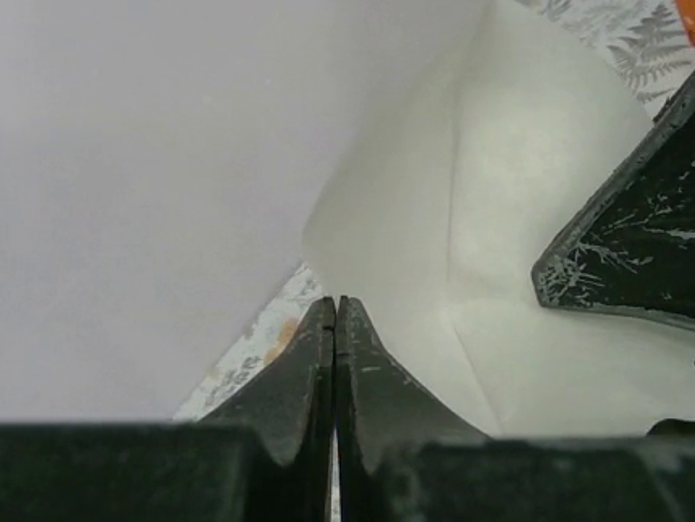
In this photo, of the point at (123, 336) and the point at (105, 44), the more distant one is the point at (123, 336).
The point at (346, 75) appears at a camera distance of 0.706 m.
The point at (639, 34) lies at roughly 0.629 m from the camera.
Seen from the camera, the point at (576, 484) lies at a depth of 0.033 m.
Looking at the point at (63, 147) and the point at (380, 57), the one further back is the point at (380, 57).
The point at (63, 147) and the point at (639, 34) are 0.584 m apart.
